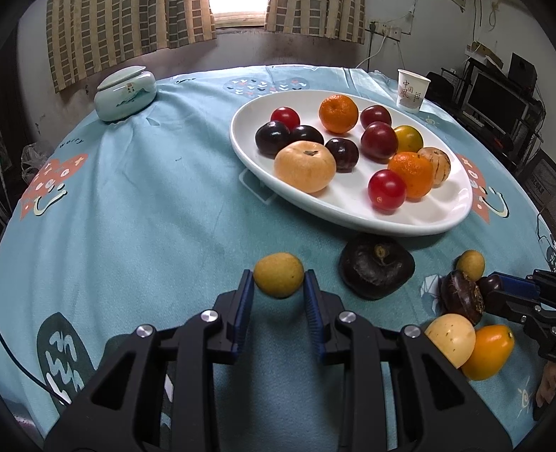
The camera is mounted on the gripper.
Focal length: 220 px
If you measured from the camera, how much farther would the ceramic lidded jar at x=125, y=92 be than pixel x=365, y=214 in centimeters? Just the number.
10.6
